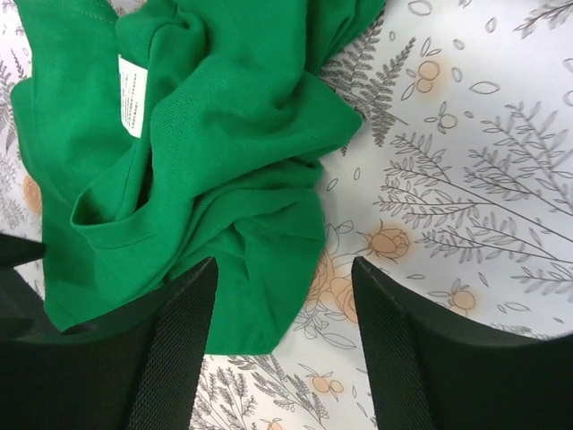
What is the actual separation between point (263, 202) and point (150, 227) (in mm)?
65

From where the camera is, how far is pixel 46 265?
32.7cm

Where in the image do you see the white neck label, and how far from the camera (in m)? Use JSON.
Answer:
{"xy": [131, 94], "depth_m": 0.162}

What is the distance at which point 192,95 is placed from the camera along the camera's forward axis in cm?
13.9

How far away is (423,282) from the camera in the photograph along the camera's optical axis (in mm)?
178

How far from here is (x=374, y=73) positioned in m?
0.168

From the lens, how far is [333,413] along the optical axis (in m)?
0.224

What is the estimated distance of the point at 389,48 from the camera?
0.532 feet

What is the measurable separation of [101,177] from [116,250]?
43 millimetres

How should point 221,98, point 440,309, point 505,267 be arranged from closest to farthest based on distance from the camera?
point 440,309, point 221,98, point 505,267

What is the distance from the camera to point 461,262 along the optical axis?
16.8 cm

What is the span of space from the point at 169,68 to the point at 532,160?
15.8cm

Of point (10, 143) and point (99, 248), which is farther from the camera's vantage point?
point (10, 143)

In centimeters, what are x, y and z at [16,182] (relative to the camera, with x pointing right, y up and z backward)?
(-27.4, 3.7, -35.2)

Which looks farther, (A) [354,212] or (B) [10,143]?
(B) [10,143]

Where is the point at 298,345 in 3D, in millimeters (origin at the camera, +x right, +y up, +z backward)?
(8, -81, -225)

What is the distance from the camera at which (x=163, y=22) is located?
5.91 inches

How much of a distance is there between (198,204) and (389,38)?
0.389 ft
